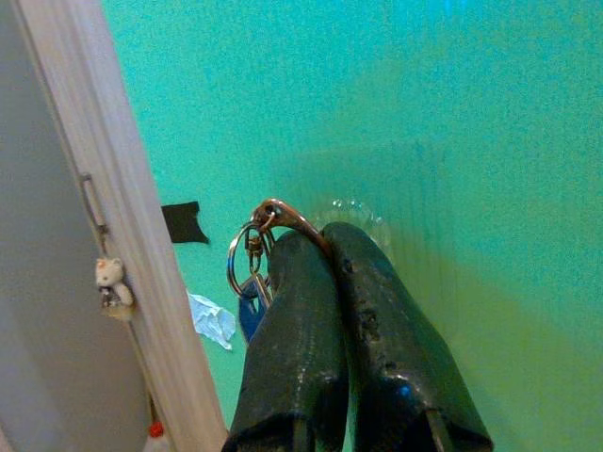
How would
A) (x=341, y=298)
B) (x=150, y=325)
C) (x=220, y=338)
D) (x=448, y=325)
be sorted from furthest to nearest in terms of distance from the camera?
(x=150, y=325) > (x=220, y=338) > (x=448, y=325) > (x=341, y=298)

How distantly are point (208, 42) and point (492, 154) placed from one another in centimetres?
9.7

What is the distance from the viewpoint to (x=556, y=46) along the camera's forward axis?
0.252ft

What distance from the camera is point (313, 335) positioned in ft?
0.200

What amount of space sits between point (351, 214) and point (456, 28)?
0.055 m

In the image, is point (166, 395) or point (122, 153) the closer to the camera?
point (122, 153)

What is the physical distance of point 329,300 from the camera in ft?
0.229

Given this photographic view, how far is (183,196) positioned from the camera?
16.8 cm

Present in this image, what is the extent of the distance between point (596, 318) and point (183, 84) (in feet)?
0.480

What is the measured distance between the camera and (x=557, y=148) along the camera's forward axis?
0.082m

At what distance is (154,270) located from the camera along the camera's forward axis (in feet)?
1.461

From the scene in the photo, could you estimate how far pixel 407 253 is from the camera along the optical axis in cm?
10.9

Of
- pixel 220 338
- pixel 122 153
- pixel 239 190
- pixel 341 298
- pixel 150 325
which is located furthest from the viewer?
pixel 150 325

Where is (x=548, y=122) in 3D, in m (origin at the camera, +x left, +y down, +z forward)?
(-0.053, -0.022, 0.081)

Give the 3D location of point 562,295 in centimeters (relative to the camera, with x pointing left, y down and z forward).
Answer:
(-6.2, 1.7, 9.0)

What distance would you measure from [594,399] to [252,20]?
5.47 inches

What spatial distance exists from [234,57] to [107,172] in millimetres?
386

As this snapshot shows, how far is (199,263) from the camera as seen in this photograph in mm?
179

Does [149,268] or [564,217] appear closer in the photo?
[564,217]

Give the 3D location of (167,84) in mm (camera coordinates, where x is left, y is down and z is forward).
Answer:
(53, -54, 148)

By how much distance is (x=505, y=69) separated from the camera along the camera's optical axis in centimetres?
8.3

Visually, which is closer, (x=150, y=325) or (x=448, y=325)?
(x=448, y=325)
